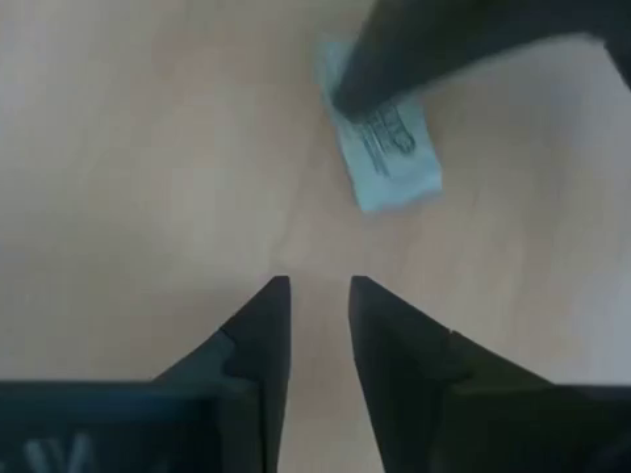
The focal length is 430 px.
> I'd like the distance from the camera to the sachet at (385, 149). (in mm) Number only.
157
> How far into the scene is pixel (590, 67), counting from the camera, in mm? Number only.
207
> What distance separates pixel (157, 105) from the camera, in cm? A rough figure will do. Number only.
13
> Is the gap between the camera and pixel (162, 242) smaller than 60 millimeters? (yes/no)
No.
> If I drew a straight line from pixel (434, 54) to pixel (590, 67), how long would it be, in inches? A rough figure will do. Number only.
4
